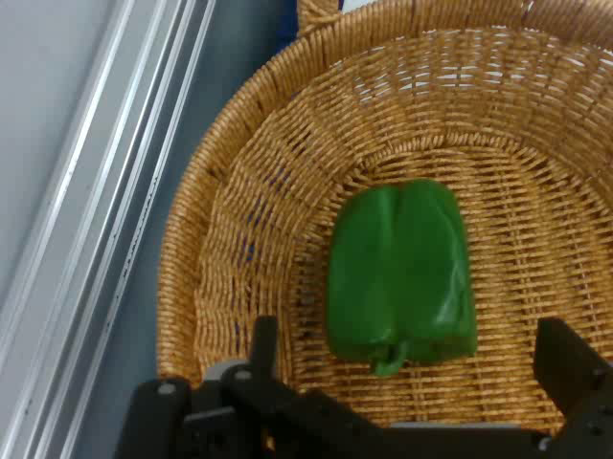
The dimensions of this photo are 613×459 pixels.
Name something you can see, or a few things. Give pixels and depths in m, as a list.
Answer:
- green bell pepper (402, 273): 0.246 m

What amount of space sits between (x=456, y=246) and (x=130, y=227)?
27.5cm

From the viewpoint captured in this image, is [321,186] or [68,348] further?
[68,348]

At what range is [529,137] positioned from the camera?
31.1cm

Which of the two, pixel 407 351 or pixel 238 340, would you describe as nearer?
pixel 407 351

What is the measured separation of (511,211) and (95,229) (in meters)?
0.282

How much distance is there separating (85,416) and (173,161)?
0.719 ft

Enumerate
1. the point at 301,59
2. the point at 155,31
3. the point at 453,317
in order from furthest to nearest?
1. the point at 155,31
2. the point at 301,59
3. the point at 453,317

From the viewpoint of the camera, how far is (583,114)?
0.291 metres

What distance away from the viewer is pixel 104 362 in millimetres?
428

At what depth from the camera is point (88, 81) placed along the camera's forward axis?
0.456 metres

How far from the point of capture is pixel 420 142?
0.325m

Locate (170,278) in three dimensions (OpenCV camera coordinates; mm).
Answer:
(-60, 22, 254)

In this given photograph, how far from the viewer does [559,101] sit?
295 millimetres

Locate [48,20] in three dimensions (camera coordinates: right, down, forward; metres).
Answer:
(-0.190, -0.153, 0.429)

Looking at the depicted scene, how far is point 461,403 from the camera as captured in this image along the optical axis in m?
0.278

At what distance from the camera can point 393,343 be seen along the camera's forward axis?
244 millimetres

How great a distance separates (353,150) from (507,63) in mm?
90
